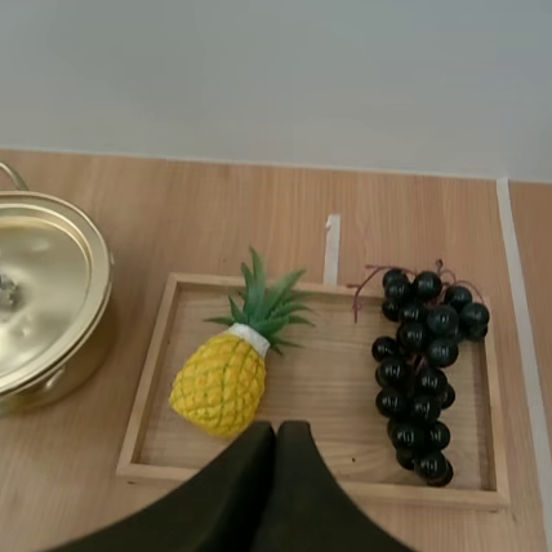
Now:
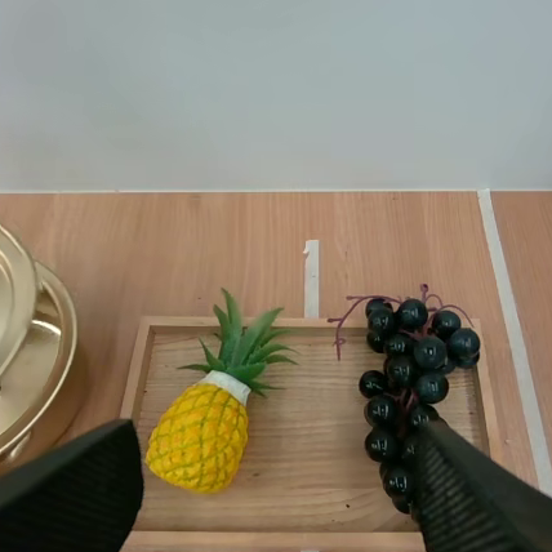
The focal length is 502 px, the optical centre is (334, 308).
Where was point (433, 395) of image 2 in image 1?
[443, 359]
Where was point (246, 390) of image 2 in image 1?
[266, 344]
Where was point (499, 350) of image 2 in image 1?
[506, 329]
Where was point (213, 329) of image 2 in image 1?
[237, 288]
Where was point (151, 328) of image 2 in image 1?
[178, 284]
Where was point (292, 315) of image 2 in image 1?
[312, 281]
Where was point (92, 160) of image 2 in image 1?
[131, 124]
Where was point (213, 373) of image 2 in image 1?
[236, 325]
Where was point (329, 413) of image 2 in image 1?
[341, 374]
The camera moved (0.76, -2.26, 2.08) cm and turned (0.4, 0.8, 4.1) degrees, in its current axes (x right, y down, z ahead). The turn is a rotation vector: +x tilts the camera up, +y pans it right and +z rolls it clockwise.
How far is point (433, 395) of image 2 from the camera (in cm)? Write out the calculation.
Match in image 1: (443, 359)
Lens distortion: small
Without the rotation = (443, 359) rotated by (-0.4, -0.8, -4.1) degrees = (439, 355)
Shift in y = 355 - 395 = -40 px
Pixels from centre = 355 - 308 = 47 px
Depth = (focal length × move down - pixels from centre × move ahead) / shift = (502 × (-2.26) - 47 × 2.08) / (-40) = (-1134.52 - 97.76) / (-40) = -1232.28 / (-40) = 30.8 cm
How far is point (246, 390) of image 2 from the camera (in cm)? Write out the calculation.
Match in image 1: (266, 344)
Lens distortion: small
Without the rotation = (266, 344) rotated by (-0.4, -0.8, -4.1) degrees = (262, 353)
Shift in y = 353 - 390 = -37 px
Pixels from centre = 353 - 308 = 45 px
Depth = (focal length × move down - pixels from centre × move ahead) / shift = (502 × (-2.26) - 45 × 2.08) / (-37) = (-1134.52 - 93.6) / (-37) = -1228.12 / (-37) = 33.2 cm
